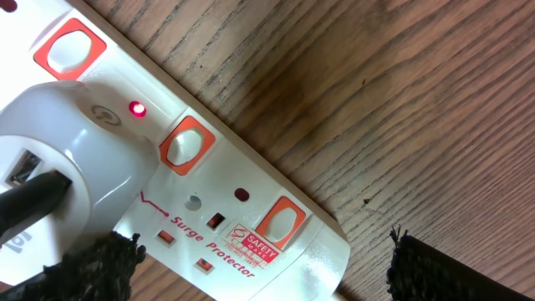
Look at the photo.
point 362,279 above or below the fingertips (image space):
below
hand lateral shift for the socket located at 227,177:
0.016 m to the left
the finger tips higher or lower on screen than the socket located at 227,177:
lower
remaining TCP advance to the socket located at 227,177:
0.028 m
